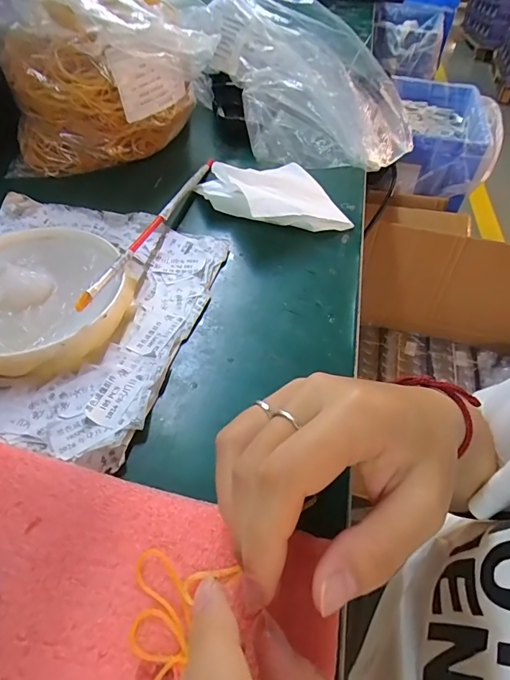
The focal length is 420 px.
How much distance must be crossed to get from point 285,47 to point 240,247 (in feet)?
0.71

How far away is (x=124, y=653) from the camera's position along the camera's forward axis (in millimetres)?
159

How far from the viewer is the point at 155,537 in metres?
0.18

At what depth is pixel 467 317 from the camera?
2.887 ft

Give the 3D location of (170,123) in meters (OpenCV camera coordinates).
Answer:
(-0.083, -0.212, 0.394)

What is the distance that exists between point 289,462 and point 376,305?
0.81m

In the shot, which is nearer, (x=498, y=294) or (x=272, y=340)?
(x=272, y=340)

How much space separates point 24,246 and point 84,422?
149 millimetres

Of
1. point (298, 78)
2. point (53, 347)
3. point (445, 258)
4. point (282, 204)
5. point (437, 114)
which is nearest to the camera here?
point (53, 347)

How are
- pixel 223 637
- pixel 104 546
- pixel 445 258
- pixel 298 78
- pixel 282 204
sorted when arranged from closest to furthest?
pixel 223 637, pixel 104 546, pixel 282 204, pixel 298 78, pixel 445 258

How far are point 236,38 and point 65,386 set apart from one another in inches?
15.07

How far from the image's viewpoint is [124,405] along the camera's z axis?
0.752 feet

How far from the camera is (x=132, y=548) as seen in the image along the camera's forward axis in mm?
180

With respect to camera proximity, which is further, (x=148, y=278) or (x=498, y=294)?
(x=498, y=294)

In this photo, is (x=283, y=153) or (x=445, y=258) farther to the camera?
(x=445, y=258)

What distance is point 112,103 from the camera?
13.70 inches

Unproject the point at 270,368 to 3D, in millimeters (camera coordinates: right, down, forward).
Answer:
(10, 17, 259)

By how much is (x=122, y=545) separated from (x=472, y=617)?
226 mm

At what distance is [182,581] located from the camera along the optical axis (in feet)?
0.57

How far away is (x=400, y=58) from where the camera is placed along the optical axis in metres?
2.01

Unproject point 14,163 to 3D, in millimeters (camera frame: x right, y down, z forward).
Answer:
(-230, -169, 385)

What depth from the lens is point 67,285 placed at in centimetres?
27.5
